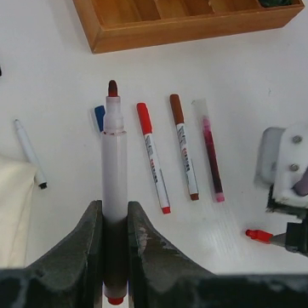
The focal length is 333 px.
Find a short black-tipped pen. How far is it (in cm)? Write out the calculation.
Pixel: (29, 153)
Endpoints: (15, 119), (45, 188)
Apparent size = √((45 - 15)² + (188 - 119)²) = 75 px
Real size ≈ 8.5 cm
Distance = focal length × real size / apparent size = 333 × 8.5 / 75 = 37.7 cm
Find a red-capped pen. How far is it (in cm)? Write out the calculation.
Pixel: (151, 157)
Endpoints: (140, 102), (166, 214)
Apparent size = √((166 - 140)² + (214 - 102)²) = 115 px
Real size ≈ 14.2 cm
Distance = focal length × real size / apparent size = 333 × 14.2 / 115 = 41.1 cm
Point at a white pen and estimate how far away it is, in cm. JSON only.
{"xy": [114, 153], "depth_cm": 10.9}
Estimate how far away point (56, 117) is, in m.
0.389
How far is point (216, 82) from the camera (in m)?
0.475
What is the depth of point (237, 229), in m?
0.415
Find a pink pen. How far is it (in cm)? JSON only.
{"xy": [211, 149], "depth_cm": 43.1}
